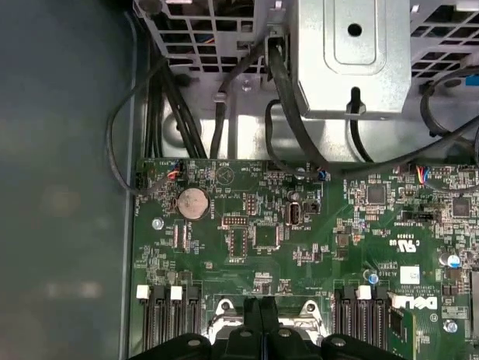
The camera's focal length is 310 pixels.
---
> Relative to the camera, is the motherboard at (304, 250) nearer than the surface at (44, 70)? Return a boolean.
false
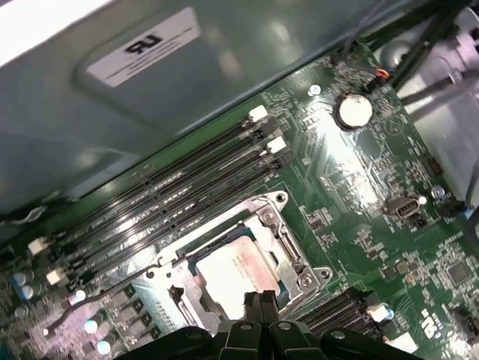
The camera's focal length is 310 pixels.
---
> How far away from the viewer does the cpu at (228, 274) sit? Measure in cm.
18.5
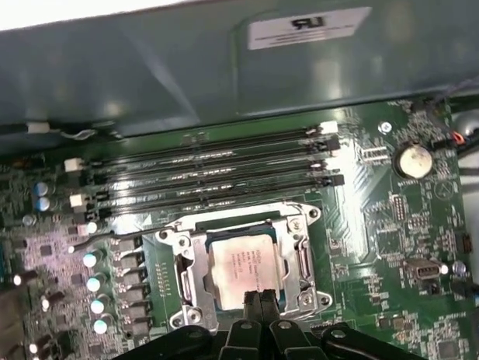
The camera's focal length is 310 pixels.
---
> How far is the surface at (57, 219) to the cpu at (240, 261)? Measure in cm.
11.8
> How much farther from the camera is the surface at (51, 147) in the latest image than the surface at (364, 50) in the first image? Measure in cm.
6.0
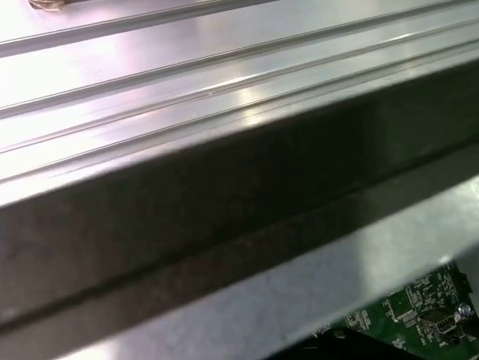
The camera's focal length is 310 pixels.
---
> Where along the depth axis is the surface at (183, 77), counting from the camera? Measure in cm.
19.9
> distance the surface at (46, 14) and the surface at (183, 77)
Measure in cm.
9.0
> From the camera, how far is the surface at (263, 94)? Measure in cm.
20.7
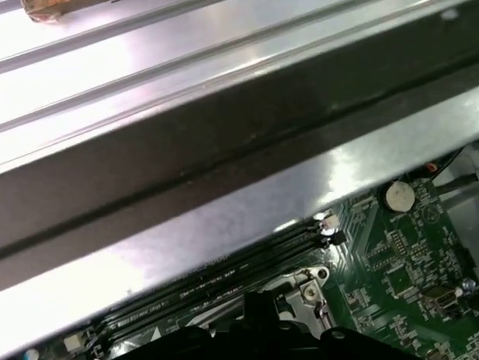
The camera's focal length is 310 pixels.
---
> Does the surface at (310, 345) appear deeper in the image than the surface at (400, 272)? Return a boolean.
false
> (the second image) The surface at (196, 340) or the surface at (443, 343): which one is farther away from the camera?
surface at (443, 343)
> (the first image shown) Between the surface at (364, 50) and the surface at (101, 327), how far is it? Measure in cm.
19.0
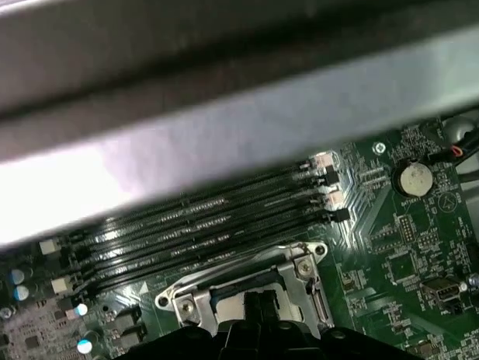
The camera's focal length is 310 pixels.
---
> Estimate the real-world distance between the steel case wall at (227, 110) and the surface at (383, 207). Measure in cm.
18.0
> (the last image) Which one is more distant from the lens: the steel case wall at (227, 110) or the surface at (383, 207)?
surface at (383, 207)
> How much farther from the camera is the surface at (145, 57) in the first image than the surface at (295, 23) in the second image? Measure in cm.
9.0
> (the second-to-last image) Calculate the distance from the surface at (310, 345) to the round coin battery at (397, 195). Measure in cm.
13.0
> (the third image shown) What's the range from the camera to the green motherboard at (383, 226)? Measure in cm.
19.4
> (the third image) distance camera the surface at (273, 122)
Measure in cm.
19.0
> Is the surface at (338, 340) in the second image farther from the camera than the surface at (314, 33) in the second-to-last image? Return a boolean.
false
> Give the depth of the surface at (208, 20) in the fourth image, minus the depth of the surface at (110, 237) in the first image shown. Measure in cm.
3.3
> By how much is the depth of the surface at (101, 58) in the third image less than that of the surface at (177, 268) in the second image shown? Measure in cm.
9.8
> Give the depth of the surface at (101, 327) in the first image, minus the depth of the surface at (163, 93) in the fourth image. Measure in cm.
-2.9
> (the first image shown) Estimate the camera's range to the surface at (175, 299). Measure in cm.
18.5
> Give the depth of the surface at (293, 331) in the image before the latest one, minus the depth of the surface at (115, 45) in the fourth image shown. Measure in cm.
-8.6
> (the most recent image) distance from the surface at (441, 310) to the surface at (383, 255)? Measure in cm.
5.1
